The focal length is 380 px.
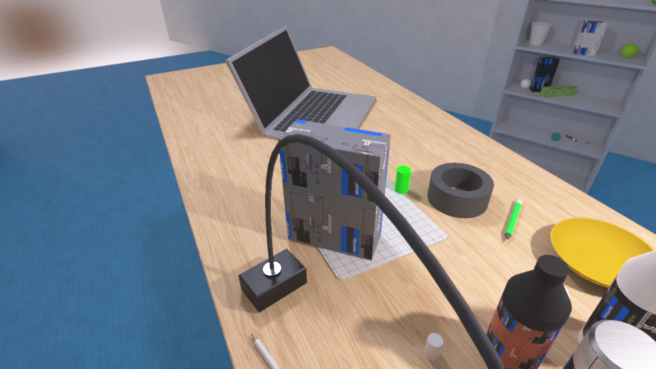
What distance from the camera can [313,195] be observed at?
1.921 ft

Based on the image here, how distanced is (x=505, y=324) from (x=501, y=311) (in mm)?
15

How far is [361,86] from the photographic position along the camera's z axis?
122.1 centimetres

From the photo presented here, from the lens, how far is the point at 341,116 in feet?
3.373

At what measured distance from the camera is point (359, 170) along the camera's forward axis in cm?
25.5

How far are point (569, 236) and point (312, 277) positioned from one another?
0.440m

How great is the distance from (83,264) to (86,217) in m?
0.386

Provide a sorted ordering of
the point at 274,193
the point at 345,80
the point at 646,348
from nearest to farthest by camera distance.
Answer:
the point at 646,348
the point at 274,193
the point at 345,80

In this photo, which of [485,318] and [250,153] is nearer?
[485,318]

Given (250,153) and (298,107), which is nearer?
(250,153)

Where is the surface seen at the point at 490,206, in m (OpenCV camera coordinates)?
(0.311, 0.041, 0.737)

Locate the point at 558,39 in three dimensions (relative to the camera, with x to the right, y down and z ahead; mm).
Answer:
(1261, -796, 2105)

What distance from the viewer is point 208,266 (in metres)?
0.620

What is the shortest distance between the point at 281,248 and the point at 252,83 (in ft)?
1.532

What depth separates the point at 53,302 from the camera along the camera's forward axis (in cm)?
168.2

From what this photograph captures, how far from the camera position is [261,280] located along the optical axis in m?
0.551

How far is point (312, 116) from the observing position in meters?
1.028

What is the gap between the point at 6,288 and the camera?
174.6 cm

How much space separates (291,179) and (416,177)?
33.7 cm

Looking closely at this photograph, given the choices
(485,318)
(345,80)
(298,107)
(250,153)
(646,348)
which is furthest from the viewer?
(345,80)

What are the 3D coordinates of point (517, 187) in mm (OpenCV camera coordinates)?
(387, 7, 783)

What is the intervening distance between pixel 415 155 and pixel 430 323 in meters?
0.443

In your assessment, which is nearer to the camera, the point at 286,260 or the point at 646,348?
the point at 646,348
